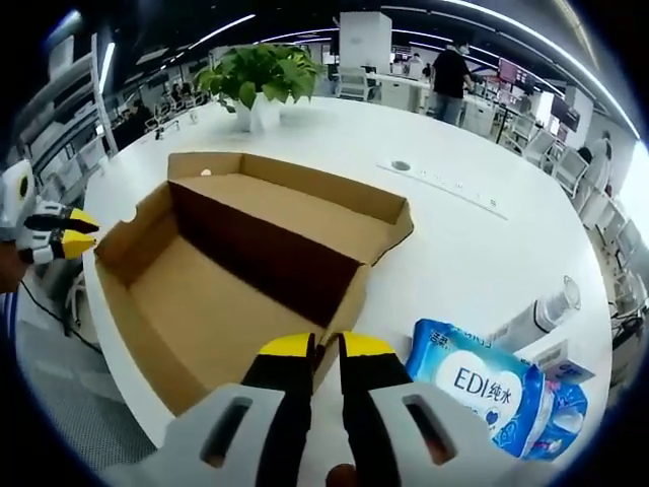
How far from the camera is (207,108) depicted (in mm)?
1123

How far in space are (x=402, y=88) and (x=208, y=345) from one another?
3190mm

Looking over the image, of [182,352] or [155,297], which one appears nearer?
[182,352]

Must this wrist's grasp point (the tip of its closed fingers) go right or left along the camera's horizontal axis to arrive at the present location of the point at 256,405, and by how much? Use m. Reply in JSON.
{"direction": "left", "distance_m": 0.033}

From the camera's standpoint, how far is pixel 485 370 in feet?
0.39

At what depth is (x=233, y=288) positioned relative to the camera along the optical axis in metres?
0.22

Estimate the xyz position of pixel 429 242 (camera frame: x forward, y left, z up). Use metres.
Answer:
(0.267, -0.142, -0.004)

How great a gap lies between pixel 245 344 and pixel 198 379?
67 mm

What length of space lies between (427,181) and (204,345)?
441 millimetres

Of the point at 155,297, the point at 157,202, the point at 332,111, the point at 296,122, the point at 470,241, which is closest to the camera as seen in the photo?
the point at 155,297

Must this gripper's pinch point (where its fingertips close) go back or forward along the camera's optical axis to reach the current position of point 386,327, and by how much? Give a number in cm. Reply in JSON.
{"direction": "forward", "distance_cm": 6.8}

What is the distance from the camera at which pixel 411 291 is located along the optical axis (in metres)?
0.22

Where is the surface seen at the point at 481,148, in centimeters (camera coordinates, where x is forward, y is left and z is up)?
(54.7, -54.3, 31.9)

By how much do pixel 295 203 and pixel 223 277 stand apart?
0.13m

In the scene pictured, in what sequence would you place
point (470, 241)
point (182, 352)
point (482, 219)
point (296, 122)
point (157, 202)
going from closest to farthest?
point (182, 352) → point (157, 202) → point (470, 241) → point (482, 219) → point (296, 122)

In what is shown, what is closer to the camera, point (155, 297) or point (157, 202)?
point (155, 297)

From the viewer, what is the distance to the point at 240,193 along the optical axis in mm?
264

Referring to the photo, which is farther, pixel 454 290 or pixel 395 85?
pixel 395 85

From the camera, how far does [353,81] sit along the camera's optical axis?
8.125ft

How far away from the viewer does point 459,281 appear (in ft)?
0.73

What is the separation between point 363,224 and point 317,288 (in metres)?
0.10

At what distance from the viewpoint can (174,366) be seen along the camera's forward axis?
5.98 inches

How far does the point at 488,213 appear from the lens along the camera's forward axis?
1.021 ft

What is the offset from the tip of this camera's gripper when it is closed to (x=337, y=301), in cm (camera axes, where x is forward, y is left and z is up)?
(5.9, 0.0, 0.0)

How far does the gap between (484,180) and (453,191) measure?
0.15 m

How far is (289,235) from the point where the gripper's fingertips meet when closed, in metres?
0.08

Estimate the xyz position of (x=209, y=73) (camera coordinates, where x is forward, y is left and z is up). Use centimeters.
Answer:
(40.8, 33.6, 48.4)
